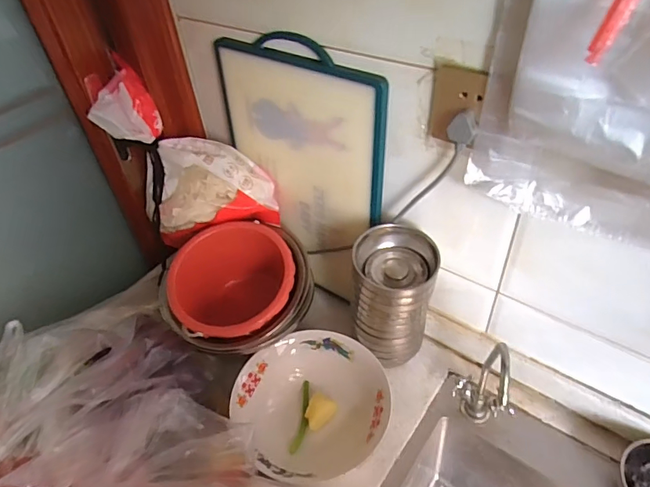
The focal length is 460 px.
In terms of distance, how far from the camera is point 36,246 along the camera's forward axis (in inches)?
35.55

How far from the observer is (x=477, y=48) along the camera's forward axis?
47.3 centimetres

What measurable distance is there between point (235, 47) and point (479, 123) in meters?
0.38

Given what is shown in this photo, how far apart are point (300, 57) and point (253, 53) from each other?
0.09m

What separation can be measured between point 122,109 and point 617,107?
647mm

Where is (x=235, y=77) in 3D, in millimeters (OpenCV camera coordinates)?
(-137, -255, 703)

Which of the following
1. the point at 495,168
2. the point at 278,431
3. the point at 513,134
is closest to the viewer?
the point at 513,134

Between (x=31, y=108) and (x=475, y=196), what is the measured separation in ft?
2.61

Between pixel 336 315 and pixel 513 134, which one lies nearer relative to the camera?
pixel 513 134

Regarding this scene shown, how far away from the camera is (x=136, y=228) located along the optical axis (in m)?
0.87

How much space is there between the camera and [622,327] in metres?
0.56

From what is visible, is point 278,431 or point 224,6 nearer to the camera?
point 278,431

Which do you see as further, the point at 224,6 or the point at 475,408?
the point at 224,6

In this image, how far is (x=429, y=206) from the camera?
24.42 inches

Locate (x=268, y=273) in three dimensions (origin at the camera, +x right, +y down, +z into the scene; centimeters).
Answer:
(-10.4, 5.6, 84.4)

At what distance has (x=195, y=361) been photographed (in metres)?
0.70

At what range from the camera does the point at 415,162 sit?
0.61m

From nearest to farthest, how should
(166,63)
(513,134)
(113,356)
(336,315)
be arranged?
(513,134)
(113,356)
(166,63)
(336,315)

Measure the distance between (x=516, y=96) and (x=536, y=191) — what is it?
0.398 feet

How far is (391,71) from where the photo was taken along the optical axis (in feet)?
1.83

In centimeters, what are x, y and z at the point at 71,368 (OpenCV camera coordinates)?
(-27.2, 13.4, 49.1)

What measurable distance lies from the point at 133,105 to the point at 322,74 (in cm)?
30.6

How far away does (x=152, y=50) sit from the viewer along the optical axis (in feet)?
2.38
